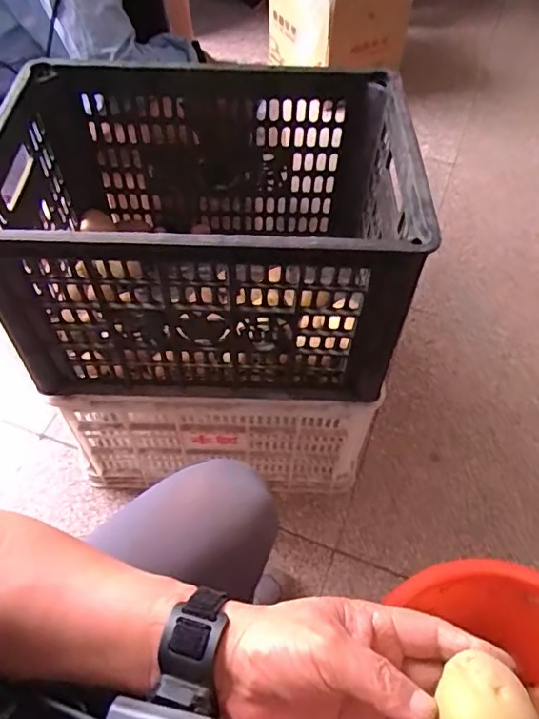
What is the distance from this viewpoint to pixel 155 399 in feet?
2.466

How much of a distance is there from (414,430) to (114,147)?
76.0 cm

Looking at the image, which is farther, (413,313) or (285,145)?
(413,313)

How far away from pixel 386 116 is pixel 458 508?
2.279ft

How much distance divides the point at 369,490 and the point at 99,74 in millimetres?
813

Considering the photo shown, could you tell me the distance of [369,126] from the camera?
740 mm

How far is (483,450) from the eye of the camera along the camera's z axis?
1074mm

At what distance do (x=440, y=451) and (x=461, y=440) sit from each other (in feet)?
0.181

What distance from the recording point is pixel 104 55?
2.329 feet

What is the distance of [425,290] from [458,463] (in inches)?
18.09

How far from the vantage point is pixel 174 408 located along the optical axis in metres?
0.770

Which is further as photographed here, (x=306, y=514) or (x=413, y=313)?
(x=413, y=313)

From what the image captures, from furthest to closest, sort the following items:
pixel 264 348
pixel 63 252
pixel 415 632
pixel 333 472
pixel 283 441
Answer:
pixel 333 472, pixel 283 441, pixel 264 348, pixel 63 252, pixel 415 632

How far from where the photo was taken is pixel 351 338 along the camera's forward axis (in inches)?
25.40

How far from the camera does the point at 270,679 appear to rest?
284mm

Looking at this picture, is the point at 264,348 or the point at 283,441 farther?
the point at 283,441

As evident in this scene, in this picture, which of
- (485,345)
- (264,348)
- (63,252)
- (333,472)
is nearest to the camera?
(63,252)

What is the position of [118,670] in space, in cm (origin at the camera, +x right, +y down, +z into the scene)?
(-9.3, 19.1, 32.2)

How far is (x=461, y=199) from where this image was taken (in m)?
1.506

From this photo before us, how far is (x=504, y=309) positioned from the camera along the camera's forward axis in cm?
126.9

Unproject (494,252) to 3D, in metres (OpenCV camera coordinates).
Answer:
(0.576, -0.274, 1.373)

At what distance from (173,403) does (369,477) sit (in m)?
0.456

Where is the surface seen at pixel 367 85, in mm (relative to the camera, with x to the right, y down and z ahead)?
(126, -353, 691)
